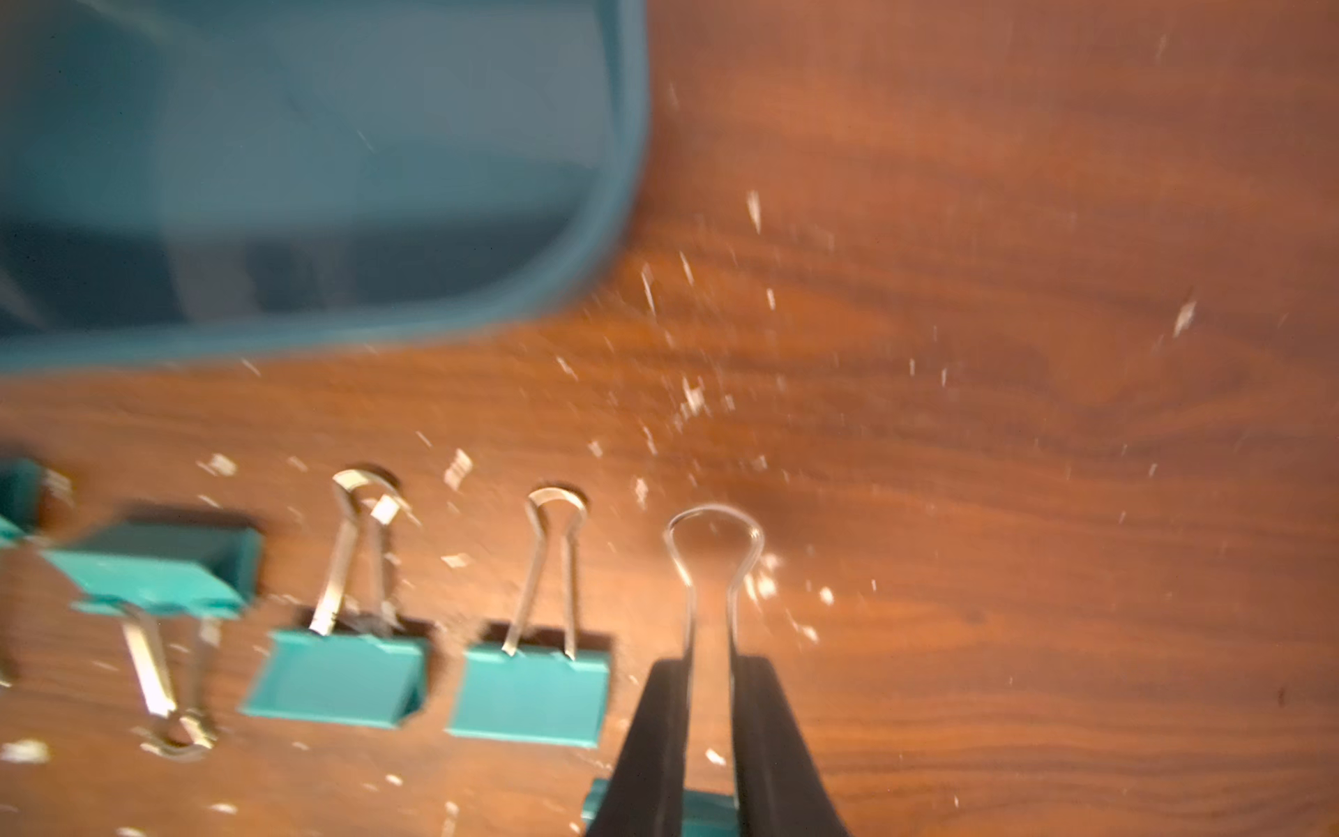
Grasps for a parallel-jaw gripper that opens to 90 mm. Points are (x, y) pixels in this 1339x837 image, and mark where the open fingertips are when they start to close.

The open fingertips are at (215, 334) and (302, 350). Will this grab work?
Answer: No

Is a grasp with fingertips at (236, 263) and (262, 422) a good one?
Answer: Yes

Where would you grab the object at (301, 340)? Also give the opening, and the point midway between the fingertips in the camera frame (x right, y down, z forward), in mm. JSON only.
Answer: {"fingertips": [[253, 296], [265, 388]], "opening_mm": 30, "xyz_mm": [-148, -25, 163]}

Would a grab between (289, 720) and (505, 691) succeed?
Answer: No

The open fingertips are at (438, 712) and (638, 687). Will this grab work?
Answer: Yes

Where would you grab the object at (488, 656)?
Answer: [[441, 674], [627, 704]]

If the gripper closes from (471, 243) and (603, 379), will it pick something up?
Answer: Yes

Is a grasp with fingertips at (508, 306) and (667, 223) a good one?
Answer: No

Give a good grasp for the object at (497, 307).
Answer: [[536, 257], [601, 326]]

